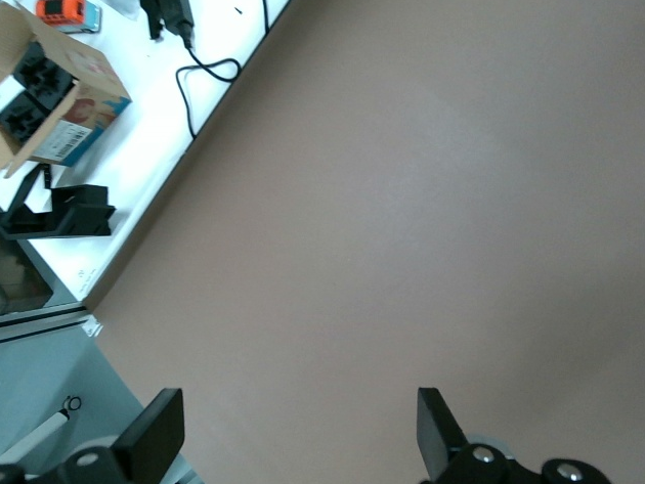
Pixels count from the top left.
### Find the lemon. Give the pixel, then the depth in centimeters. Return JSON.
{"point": null, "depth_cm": null}

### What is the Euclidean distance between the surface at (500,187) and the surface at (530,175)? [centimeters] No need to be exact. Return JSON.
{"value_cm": 4}

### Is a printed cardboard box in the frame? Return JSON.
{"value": true}

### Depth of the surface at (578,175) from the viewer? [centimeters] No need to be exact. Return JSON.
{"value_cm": 52}

